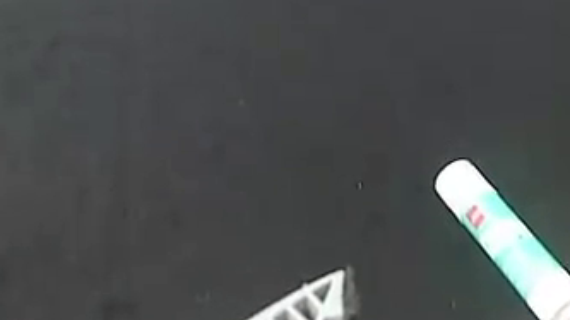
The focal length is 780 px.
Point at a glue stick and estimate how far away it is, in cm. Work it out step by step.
Pixel: (505, 243)
Edges: (445, 167), (565, 310)
Span in pixels = √((565 - 445)² + (310 - 167)²) = 187 px
Real span ≈ 8.0 cm
Depth = focal length × real span / span in pixels = 780 × 8.0 / 187 = 33.4 cm
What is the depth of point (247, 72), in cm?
39.6
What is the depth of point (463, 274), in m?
0.31
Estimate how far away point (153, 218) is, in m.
0.34
